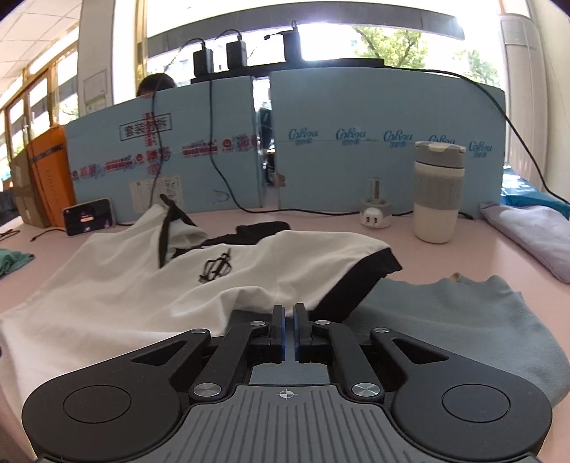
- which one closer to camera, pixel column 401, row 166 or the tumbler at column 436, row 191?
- Of the tumbler at column 436, row 191 and pixel column 401, row 166, the one nearer the lens is the tumbler at column 436, row 191.
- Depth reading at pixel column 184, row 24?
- The camera sees pixel column 184, row 24 at a depth of 262.6 centimetres.
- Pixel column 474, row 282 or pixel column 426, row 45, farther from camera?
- In terms of distance to the camera, between pixel column 474, row 282 and pixel column 426, row 45 the larger belongs to pixel column 426, row 45.
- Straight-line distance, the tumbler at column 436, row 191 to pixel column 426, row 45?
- A string stretched from the tumbler at column 436, row 191 to pixel column 426, row 45 would measure 381.4 centimetres.
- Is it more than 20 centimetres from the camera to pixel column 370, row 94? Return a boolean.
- True
